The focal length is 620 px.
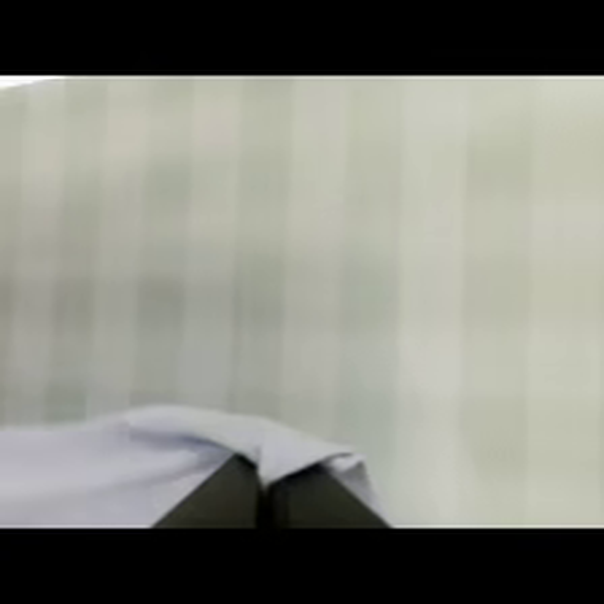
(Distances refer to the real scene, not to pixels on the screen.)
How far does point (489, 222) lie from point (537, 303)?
0.06 metres

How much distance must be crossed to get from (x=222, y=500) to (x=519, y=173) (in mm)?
326

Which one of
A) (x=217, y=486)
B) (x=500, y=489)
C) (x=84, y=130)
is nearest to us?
(x=217, y=486)

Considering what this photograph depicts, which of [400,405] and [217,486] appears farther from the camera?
[400,405]

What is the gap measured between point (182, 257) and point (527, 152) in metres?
0.24

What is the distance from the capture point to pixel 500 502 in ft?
1.20

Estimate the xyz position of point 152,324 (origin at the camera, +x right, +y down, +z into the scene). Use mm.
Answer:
(-82, -8, 462)

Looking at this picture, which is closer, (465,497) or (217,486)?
(217,486)

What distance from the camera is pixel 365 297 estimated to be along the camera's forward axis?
0.41 metres

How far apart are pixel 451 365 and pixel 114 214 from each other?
0.28m

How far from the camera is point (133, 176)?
1.590ft

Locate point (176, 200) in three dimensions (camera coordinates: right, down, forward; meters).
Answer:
(-0.065, -0.102, 0.468)

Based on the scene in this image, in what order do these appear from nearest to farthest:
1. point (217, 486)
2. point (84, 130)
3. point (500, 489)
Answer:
point (217, 486) → point (500, 489) → point (84, 130)

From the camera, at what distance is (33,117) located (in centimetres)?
52.4

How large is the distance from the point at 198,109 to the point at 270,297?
160 millimetres

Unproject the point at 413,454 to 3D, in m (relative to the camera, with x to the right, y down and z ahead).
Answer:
(0.095, 0.074, 0.386)

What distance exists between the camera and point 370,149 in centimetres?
42.0

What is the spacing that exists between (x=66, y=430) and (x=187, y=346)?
0.389 feet

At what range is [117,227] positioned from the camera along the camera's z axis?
1.585 feet

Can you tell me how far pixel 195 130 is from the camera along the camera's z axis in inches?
18.44

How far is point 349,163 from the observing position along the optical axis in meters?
0.42

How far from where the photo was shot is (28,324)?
0.50m
